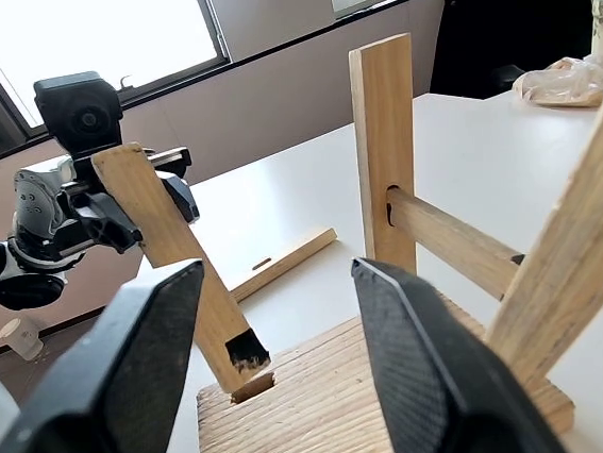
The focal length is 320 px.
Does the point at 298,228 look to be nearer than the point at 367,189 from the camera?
No

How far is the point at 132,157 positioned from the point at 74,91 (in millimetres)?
86

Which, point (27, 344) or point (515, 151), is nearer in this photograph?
point (515, 151)

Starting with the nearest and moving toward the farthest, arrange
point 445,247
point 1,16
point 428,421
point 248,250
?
point 428,421 → point 445,247 → point 248,250 → point 1,16

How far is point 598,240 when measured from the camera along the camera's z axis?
0.349ft

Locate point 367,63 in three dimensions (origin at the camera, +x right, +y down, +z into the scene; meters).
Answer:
(0.037, -0.091, 0.190)

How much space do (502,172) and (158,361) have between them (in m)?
0.508

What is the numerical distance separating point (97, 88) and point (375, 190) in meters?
0.208

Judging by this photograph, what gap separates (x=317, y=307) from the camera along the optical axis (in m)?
0.348

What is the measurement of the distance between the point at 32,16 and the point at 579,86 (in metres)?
1.582

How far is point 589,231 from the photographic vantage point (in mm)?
106

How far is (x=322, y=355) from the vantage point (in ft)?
0.862

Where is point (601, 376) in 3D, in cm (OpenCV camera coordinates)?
(20.5, 10.3, 22.0)

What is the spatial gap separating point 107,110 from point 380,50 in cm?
18.9

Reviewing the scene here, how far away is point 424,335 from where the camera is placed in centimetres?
6.1

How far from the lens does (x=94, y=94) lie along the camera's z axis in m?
0.229

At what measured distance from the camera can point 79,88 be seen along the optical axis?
0.223 metres

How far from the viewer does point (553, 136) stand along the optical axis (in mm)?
500

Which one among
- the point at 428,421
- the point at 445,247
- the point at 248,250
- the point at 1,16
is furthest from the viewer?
the point at 1,16

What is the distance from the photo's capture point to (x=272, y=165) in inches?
31.12

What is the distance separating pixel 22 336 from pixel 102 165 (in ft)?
5.726

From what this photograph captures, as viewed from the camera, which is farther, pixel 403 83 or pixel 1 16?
pixel 1 16

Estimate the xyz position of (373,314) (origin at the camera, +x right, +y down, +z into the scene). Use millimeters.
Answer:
(19, 24, 86)
